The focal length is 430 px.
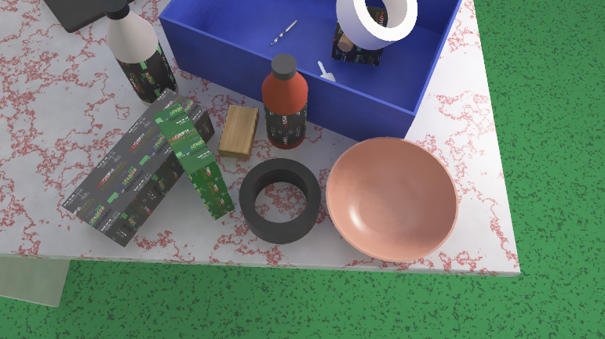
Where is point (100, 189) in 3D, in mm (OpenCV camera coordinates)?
(-257, 25, 548)

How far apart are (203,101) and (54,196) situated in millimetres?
256

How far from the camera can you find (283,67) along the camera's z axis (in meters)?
0.504

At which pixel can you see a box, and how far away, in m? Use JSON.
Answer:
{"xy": [195, 159], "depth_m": 0.460}

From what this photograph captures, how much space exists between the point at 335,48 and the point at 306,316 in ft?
2.640

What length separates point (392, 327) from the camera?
120.4 centimetres

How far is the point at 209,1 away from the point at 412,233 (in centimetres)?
48.9

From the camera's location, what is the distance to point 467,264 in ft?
1.925

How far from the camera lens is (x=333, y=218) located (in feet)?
1.790

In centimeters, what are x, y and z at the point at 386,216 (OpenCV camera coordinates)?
(11.9, 6.6, 60.7)

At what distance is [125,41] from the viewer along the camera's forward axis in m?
0.542

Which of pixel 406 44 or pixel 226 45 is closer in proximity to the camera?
pixel 226 45

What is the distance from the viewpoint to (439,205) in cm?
58.6

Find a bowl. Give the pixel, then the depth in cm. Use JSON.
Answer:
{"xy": [391, 199], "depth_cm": 61.8}

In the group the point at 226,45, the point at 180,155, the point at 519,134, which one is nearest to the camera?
the point at 180,155

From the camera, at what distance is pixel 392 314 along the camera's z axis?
1.218m

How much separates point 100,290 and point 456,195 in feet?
3.516

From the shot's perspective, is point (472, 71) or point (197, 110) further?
point (472, 71)

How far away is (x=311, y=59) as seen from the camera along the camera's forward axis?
0.716 m
